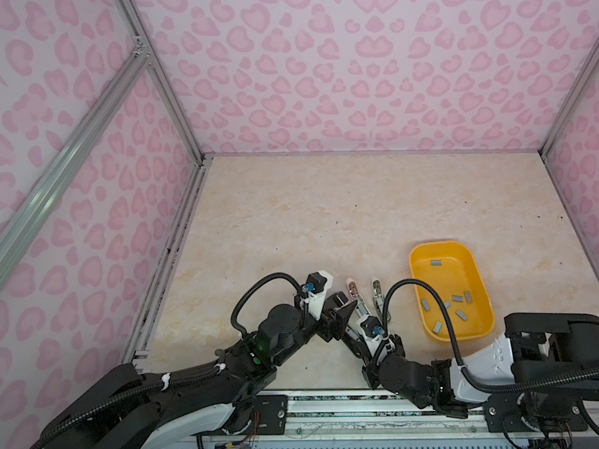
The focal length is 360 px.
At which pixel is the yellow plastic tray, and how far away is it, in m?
(451, 268), 0.962 m
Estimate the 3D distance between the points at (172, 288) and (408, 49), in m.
0.89
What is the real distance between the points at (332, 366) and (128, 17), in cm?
95.1
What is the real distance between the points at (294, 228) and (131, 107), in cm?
52.8
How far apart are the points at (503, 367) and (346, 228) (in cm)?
60.8
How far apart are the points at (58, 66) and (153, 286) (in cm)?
58.1
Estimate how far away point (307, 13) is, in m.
0.92
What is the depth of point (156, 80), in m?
1.01
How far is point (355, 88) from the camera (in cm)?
108.0
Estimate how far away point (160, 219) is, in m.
1.06
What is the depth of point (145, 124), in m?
0.99
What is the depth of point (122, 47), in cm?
88.9
